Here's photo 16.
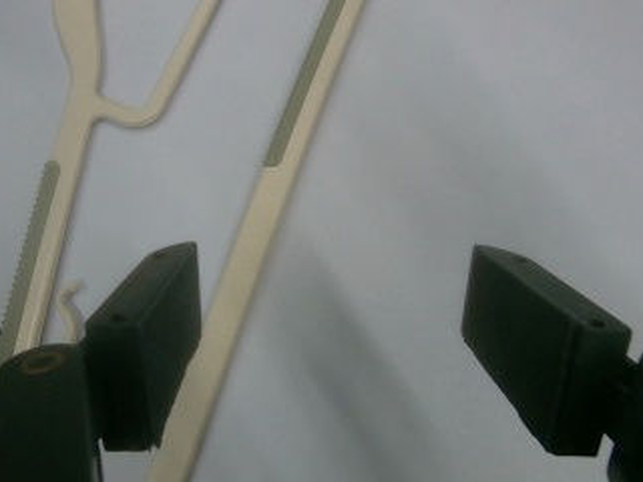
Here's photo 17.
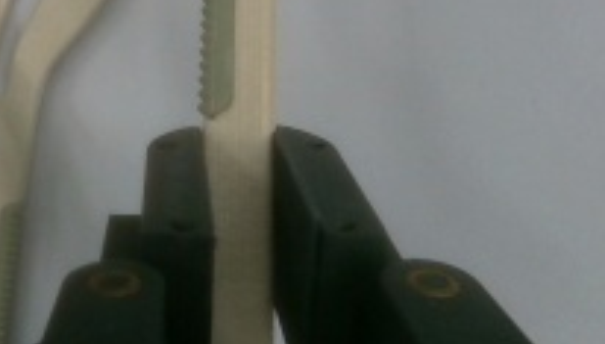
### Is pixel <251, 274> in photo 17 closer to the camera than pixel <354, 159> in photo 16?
Yep.

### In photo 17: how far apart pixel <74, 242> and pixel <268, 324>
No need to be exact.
10cm.

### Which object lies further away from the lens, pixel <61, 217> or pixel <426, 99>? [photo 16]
Pixel <426, 99>.

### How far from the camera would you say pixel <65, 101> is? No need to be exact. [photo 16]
16cm.

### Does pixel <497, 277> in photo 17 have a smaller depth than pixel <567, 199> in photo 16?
Nope.

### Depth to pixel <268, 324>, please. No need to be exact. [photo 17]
9cm.

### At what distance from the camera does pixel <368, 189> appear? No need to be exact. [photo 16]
17cm.

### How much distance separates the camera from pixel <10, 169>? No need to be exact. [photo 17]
17cm.

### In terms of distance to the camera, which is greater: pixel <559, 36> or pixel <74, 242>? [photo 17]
Pixel <559, 36>.

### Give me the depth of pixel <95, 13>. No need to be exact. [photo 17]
18cm.

